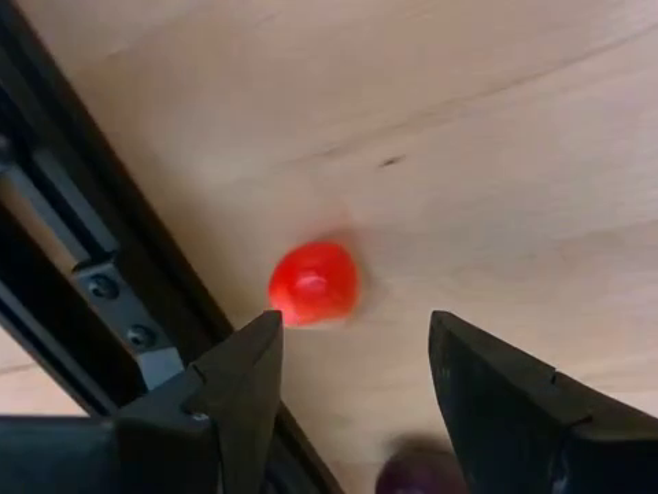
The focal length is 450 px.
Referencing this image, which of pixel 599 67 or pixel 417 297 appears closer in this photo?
pixel 599 67

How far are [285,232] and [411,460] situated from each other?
11.4cm

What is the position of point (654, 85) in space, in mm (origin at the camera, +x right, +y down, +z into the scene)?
(72, -36, 103)

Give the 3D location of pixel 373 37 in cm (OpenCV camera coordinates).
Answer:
(1.0, -4.9, 10.5)

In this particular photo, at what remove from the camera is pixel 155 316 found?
13.6 cm

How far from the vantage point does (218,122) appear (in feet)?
0.400

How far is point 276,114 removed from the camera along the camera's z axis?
0.388 ft

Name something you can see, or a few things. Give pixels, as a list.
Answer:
- black frame rail [63, 261]

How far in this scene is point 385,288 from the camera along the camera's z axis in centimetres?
14.5

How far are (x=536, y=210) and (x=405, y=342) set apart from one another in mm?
62

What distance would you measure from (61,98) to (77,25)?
20mm

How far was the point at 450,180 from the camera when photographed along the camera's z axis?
0.122 m

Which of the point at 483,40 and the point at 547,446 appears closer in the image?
the point at 547,446

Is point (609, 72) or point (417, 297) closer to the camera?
point (609, 72)

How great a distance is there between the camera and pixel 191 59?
113 millimetres

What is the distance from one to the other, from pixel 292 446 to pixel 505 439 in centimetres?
13.6

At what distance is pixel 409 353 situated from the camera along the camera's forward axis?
0.524ft

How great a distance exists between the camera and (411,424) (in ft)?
0.596
